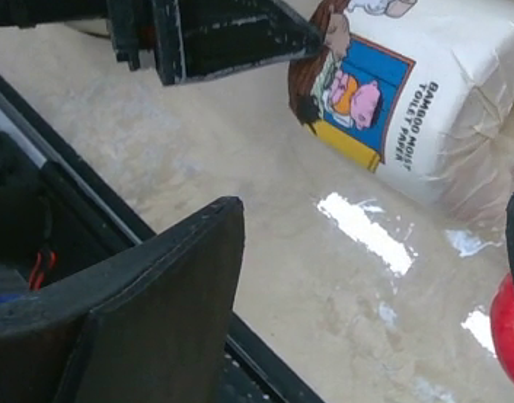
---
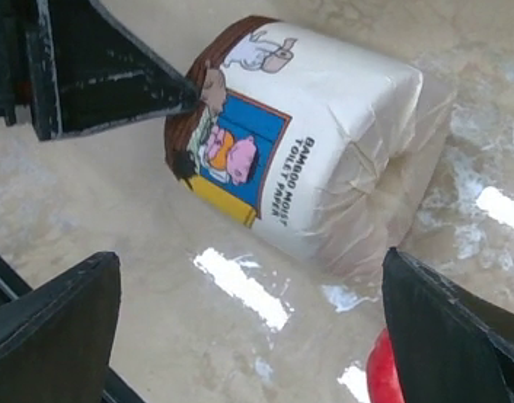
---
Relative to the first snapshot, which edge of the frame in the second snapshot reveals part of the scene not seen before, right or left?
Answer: right
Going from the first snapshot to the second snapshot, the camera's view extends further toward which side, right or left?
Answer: right
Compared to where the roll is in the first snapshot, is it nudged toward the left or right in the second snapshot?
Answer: left
